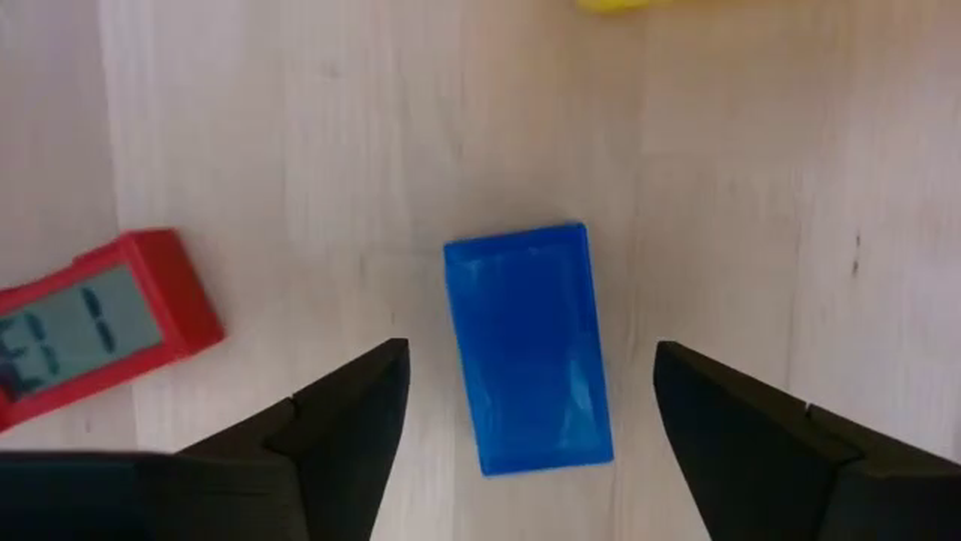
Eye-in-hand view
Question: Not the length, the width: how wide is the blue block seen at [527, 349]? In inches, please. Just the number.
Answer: 1.4

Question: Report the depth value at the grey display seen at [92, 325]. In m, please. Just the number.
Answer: 0.126

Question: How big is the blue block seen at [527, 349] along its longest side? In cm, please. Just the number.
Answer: 6.0

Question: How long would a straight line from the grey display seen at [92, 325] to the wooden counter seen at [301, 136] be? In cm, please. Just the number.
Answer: 7.4

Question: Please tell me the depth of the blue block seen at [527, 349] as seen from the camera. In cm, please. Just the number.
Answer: 12.0

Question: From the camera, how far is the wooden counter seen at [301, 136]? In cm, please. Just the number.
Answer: 12.9

